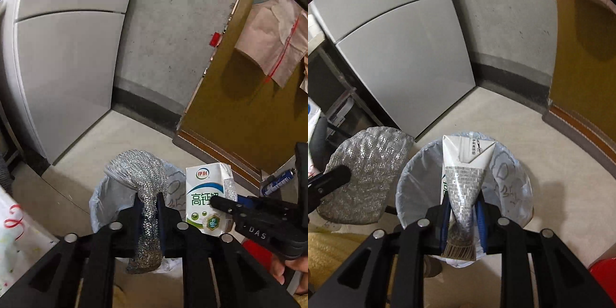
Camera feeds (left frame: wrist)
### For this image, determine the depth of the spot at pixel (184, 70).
about 633 millimetres

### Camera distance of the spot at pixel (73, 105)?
about 511 millimetres

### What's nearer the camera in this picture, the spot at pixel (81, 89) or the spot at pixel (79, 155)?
the spot at pixel (81, 89)

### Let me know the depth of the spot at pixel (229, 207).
about 150 millimetres

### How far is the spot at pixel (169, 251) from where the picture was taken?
about 64 millimetres

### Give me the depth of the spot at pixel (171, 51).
about 582 millimetres

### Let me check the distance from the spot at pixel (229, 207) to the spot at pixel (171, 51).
about 711 millimetres

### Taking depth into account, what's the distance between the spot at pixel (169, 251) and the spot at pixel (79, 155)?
about 673 millimetres

